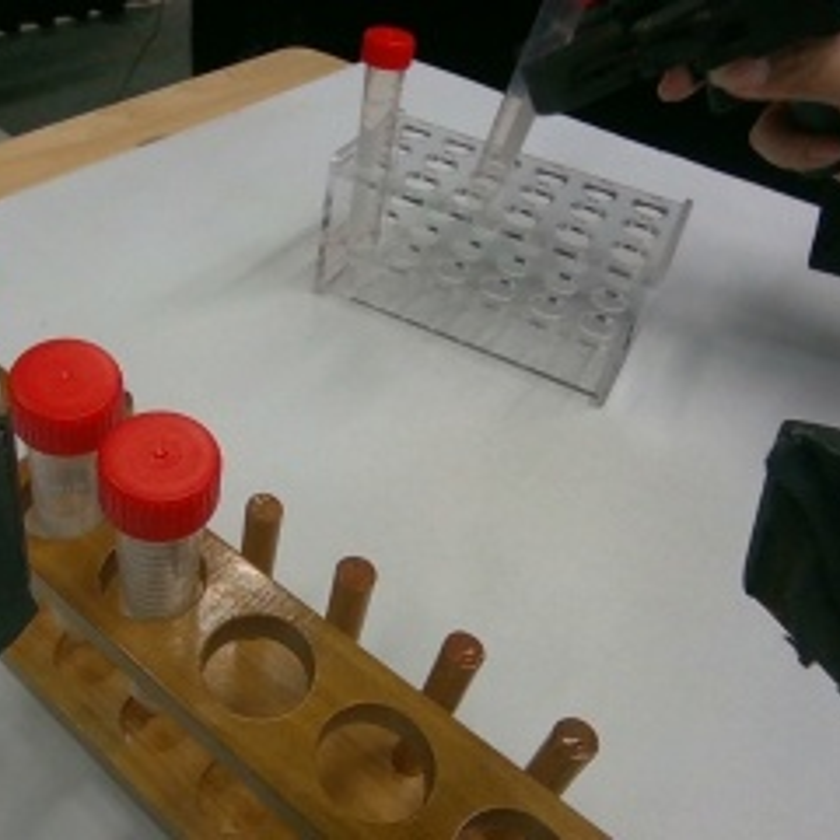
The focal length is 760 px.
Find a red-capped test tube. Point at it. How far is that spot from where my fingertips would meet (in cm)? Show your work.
Where the fingertips would meet: at (379, 471), depth ~ 11.4 cm
Red-capped test tube: at (159, 449), depth ~ 12.9 cm
Ahead = object depth - fingertip depth = 12.9 - 11.4 = 1.5 cm
Right of the fingertips ~ -3.6 cm
Down from the fingertips ~ -0.3 cm
Distance = sqrt(ahead**2 + right**2 + down**2) = sqrt(1.5**2 + (-3.6)**2 + (-0.3)**2) = 3.9 cm
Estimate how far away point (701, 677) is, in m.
0.257
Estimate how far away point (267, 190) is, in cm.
47.0
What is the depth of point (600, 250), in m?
0.322
